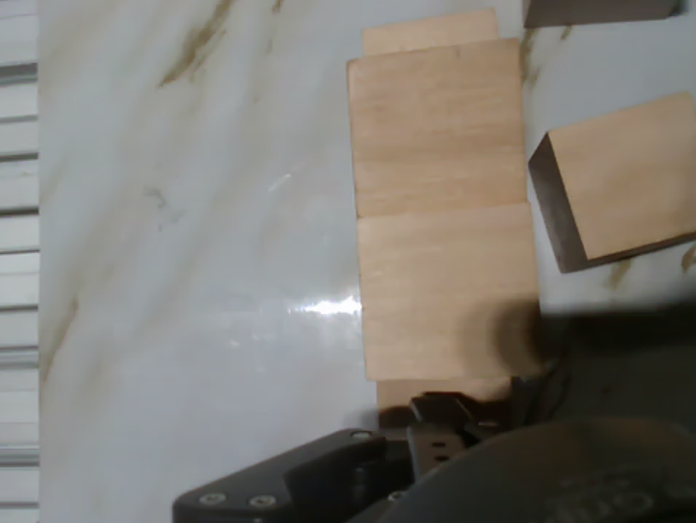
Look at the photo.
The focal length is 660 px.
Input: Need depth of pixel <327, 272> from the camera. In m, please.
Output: 0.291
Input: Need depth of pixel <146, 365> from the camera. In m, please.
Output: 0.297
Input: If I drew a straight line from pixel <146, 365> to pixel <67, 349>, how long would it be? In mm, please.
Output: 39
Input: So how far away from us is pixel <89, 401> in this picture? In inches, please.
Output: 11.7
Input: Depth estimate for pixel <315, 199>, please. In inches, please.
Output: 11.6
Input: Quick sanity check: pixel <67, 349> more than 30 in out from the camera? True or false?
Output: false
